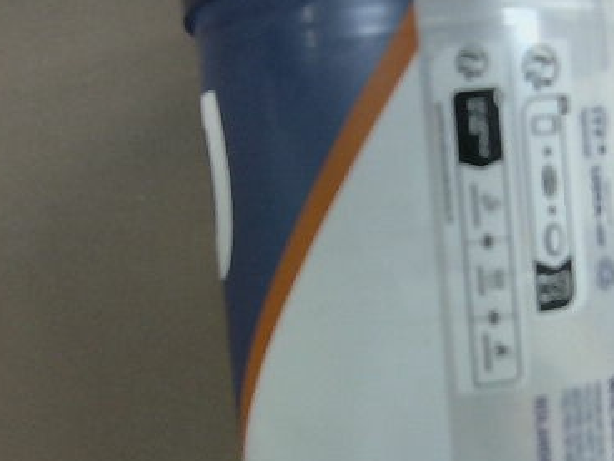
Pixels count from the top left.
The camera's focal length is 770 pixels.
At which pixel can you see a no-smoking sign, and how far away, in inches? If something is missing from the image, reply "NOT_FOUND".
NOT_FOUND
what is distance of the tube located at (x=431, y=238) to the camera
If something is missing from the image, reply "NOT_FOUND".
3.9 inches
